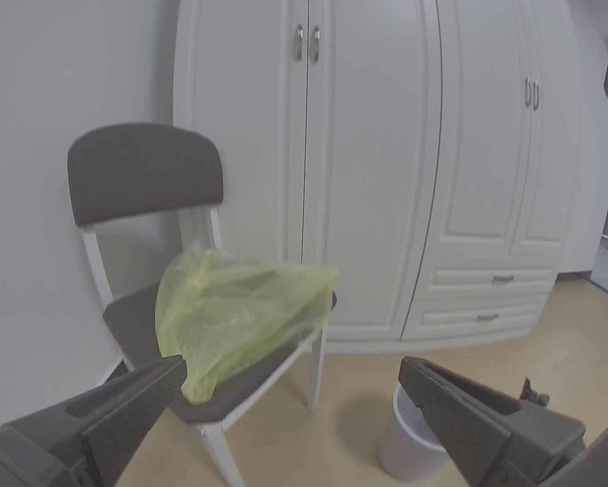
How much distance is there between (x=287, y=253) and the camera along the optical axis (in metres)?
0.73

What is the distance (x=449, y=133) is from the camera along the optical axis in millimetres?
607

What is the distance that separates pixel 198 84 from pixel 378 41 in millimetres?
523

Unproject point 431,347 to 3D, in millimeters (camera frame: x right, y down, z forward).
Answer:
(545, 440, 888)

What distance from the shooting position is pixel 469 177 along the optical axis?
650mm

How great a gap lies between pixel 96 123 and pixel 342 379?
113.5 centimetres

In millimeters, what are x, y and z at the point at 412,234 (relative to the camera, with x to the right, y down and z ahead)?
(342, -30, 711)

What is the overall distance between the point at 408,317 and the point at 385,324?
8.8 cm

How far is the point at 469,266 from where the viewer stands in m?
0.75

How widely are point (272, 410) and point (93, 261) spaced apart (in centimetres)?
64.2

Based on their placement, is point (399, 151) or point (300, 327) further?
point (399, 151)

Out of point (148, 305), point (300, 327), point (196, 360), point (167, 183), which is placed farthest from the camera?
point (167, 183)

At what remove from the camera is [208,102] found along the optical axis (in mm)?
575

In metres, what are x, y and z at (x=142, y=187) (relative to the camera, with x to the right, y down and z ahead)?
(-0.340, -0.120, 0.428)

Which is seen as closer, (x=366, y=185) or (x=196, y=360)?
(x=196, y=360)

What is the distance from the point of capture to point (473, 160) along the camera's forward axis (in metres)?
0.63

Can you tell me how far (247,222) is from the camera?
0.70m

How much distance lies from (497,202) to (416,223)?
32.7 centimetres

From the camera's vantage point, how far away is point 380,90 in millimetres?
571

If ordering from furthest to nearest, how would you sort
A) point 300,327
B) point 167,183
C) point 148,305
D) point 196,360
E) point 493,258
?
point 493,258 > point 167,183 > point 148,305 > point 300,327 > point 196,360

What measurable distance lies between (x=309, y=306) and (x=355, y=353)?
2.058 feet

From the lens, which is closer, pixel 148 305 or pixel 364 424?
pixel 148 305

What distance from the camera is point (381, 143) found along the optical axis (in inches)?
24.47
